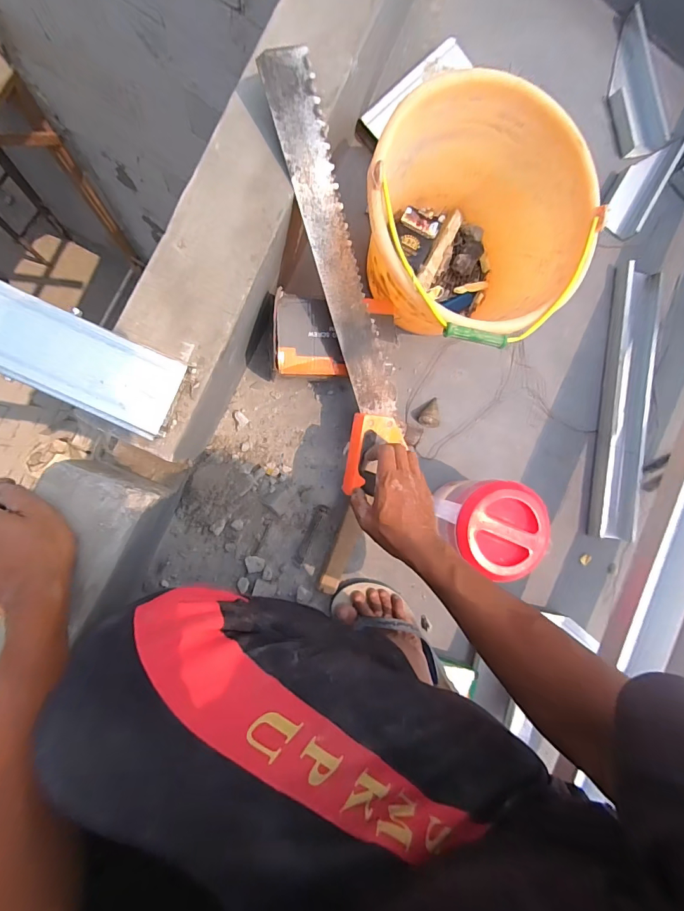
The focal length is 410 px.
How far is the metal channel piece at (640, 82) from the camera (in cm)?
74.9
